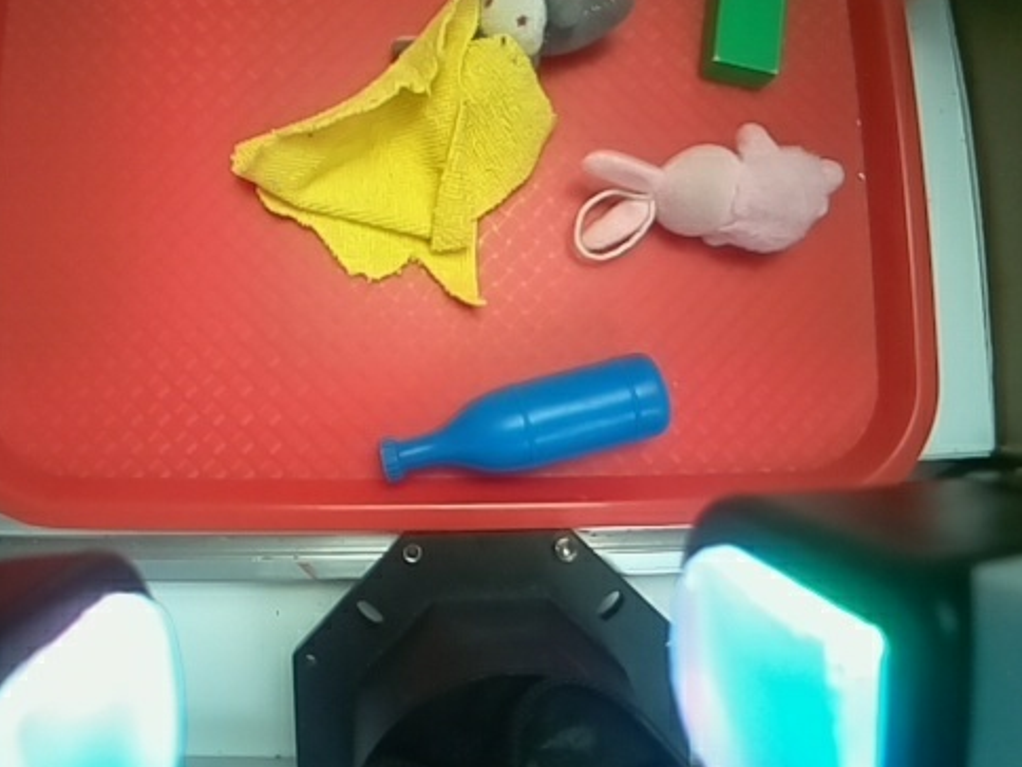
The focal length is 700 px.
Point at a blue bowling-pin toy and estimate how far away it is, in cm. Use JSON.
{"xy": [531, 419], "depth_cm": 25.4}
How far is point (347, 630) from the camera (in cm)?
25.8
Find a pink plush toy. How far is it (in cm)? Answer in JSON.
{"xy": [721, 191], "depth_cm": 25.5}
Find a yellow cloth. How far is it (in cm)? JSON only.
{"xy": [414, 153], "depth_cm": 27.2}
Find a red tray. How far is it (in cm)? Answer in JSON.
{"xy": [5, 258], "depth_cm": 28.1}
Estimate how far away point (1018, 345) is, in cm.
28.4
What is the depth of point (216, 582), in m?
0.279
